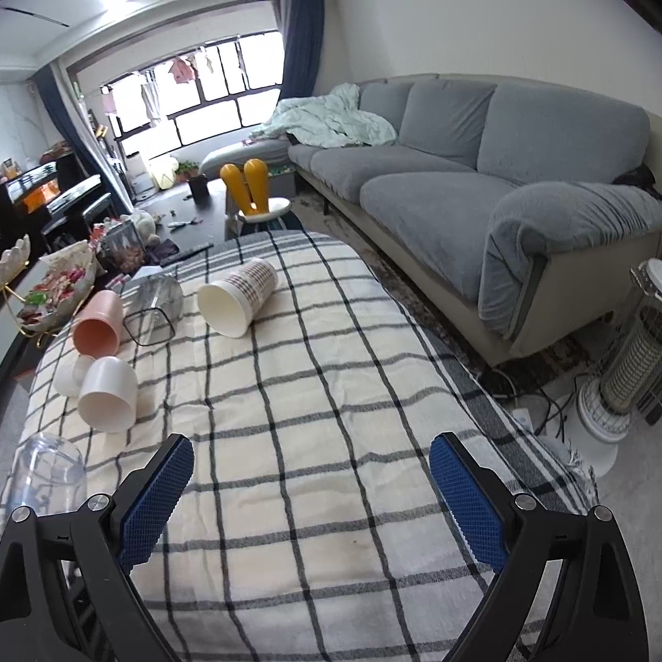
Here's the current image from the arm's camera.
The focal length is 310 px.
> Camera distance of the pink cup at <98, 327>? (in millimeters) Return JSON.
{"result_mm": 376}
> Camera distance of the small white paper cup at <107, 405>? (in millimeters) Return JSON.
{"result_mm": 267}
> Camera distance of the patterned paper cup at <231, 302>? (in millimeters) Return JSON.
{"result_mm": 333}
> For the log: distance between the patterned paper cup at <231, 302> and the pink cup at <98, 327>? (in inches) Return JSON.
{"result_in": 8.8}
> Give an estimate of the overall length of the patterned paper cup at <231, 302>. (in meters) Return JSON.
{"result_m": 0.102}
